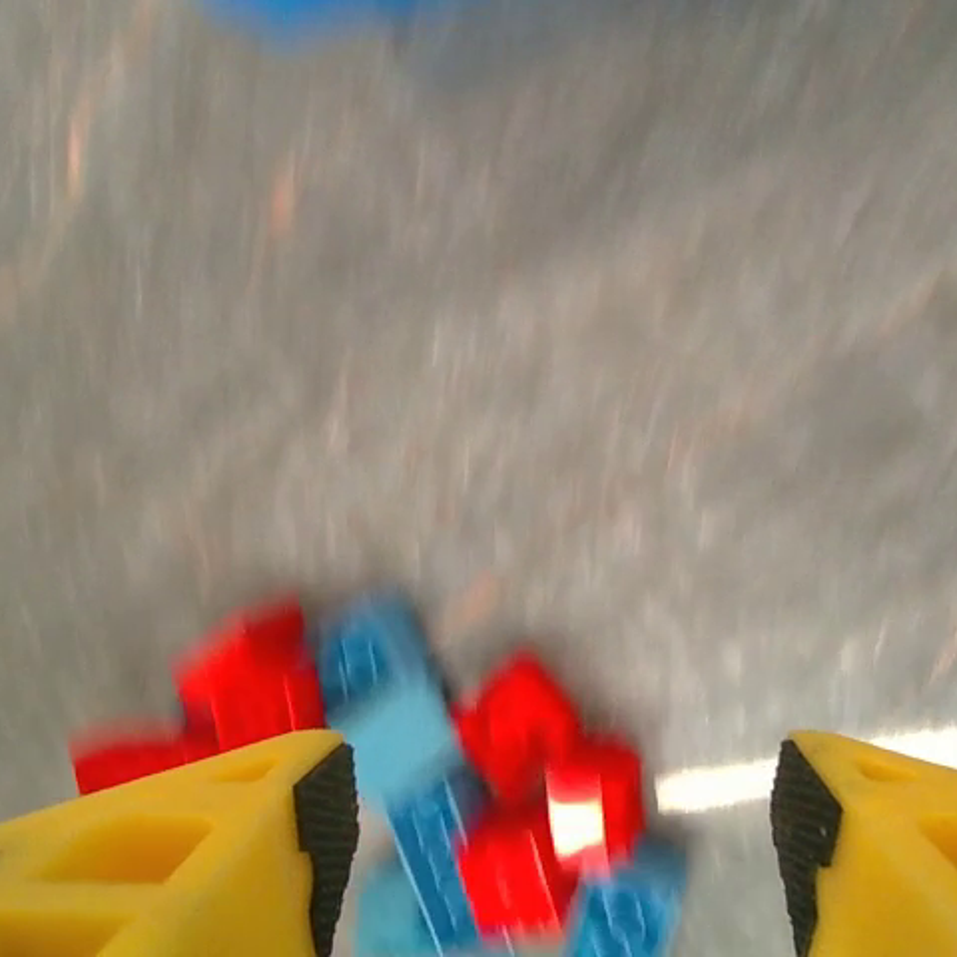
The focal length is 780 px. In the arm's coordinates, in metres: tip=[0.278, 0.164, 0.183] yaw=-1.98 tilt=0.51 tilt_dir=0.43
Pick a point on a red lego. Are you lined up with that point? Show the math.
Red lego: pixel (591, 782)
Spot straight below the gripper: (766, 522)
Gap right in the picture ≈ -0.048 m
Gap up in the picture ≈ -0.083 m
Picture right, in the arm's axes = (cos(yaw), sin(yaw)) = (cos(-1.98), sin(-1.98)) = (-0.398, -0.917)
Picture up, in the arm's axes = (-sin(yaw), cos(yaw)) = (0.917, -0.398)
Move = gap right × picture right + gap up × picture up = -0.048 × (-0.398, -0.917) + (-0.083) × (0.917, -0.398) = (-0.057, 0.077) m
Target = tip + move = (0.278, 0.164) + (-0.057, 0.077) = (0.221, 0.241) m
Distance to move = √((-0.057)² + 0.077²) = 0.096 m
Lined up (within 0.02 m)? 0.096 ≥ 0.02, so no
